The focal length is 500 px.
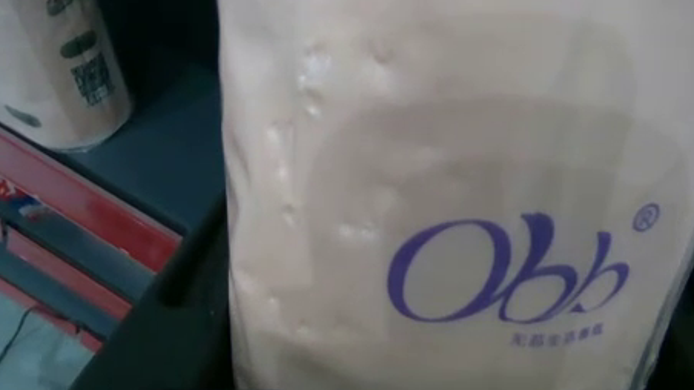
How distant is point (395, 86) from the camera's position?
55 mm

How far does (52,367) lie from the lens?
1174 mm

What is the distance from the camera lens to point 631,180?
0.058m

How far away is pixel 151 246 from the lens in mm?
373

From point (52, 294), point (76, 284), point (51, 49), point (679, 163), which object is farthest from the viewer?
point (52, 294)

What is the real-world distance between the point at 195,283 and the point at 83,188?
33.4 centimetres

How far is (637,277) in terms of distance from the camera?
65 mm

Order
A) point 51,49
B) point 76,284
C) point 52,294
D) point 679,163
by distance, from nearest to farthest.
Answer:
point 679,163 → point 51,49 → point 76,284 → point 52,294

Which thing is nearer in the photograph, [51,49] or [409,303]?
[409,303]

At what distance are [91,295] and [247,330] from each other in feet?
2.651

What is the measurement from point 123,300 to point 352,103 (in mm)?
782

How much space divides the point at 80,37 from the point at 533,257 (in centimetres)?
34.3

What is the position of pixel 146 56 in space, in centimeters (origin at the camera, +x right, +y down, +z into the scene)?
(-17.0, -11.9, 44.0)

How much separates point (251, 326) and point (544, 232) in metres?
0.043

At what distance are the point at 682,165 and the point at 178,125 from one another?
0.395 meters

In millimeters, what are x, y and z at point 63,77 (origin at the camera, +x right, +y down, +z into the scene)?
(-182, -76, 336)

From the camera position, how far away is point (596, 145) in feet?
0.185

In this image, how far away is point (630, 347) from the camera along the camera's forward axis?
0.230 feet

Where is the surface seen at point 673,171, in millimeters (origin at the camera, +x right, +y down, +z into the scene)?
(39, -3, 59)

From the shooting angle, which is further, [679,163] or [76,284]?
[76,284]

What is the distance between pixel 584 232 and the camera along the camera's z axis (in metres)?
0.061

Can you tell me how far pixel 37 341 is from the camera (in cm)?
119.5
